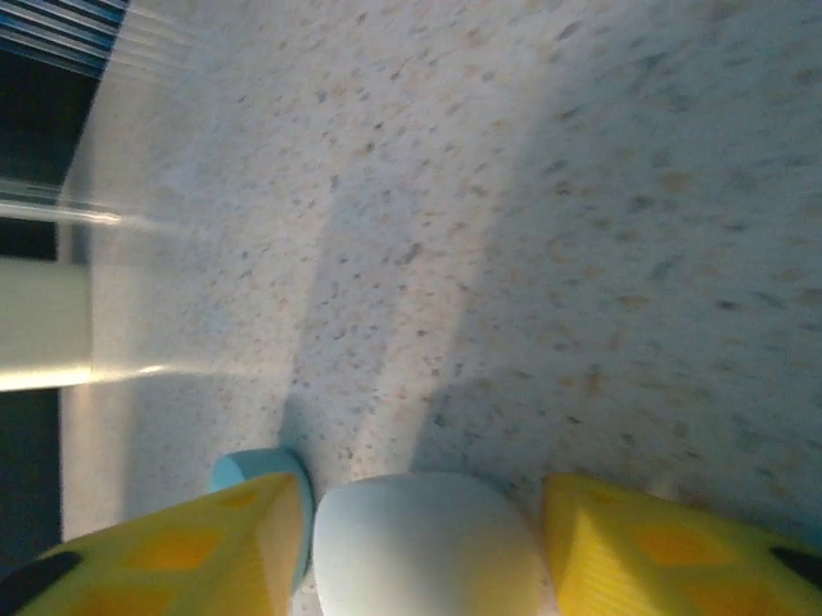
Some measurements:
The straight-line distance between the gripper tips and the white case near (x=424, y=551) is 9 millimetres.
